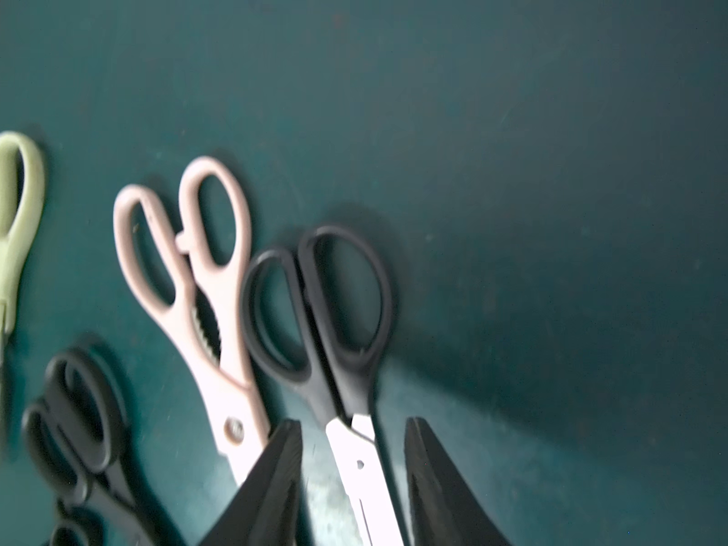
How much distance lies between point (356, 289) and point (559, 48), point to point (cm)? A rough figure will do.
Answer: I'd say 12 centimetres.
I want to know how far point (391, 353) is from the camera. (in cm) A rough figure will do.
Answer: It's roughly 13 centimetres from the lens.
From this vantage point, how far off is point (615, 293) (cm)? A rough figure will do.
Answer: 11 centimetres from the camera.
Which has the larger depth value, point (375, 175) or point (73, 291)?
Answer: point (73, 291)
